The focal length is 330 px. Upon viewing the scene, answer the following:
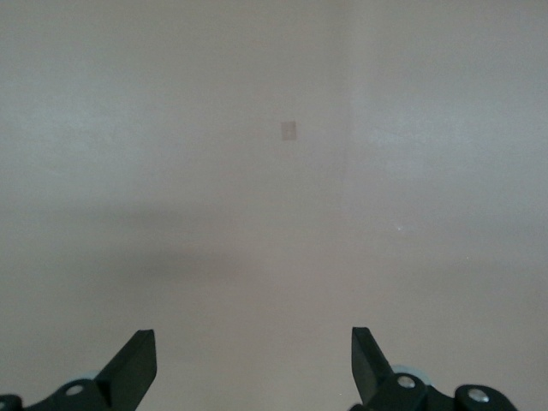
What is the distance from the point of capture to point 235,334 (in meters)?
0.584

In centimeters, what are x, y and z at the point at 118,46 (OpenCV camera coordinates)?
(-24.9, -25.7, 51.9)

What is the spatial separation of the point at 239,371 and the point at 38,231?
423 mm

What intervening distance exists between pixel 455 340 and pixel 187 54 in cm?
66.1

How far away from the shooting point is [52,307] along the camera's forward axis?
57.9cm

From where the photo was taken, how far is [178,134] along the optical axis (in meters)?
0.537

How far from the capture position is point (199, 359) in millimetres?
591

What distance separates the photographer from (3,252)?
565 millimetres

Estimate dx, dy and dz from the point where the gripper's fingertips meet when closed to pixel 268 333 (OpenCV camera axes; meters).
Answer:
(-0.004, 0.156, 0.418)

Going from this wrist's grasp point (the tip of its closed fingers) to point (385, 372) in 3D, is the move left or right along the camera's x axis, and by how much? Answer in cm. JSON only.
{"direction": "right", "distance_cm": 4.8}

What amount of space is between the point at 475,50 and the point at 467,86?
0.053 meters

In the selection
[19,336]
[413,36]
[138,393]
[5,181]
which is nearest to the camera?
[138,393]

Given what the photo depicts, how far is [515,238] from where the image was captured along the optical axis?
1.816ft

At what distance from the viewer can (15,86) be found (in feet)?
1.733

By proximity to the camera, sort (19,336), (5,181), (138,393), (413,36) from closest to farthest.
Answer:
(138,393) → (413,36) → (5,181) → (19,336)

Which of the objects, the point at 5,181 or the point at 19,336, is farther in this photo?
the point at 19,336

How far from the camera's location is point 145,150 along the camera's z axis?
1.775 feet

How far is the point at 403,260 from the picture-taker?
56.1cm

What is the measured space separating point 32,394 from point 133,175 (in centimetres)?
44.8

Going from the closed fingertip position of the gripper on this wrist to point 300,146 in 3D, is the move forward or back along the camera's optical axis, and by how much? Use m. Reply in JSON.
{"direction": "forward", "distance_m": 0.373}

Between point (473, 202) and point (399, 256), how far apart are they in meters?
0.150

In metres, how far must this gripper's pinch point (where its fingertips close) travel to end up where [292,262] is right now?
0.403

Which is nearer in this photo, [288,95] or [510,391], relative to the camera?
[288,95]

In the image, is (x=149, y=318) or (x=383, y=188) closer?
(x=383, y=188)

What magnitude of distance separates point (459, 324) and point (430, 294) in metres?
0.078

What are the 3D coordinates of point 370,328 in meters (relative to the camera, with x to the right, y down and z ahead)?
(0.164, 0.209, 0.579)

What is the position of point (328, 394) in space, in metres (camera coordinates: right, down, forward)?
(0.094, 0.335, 0.597)
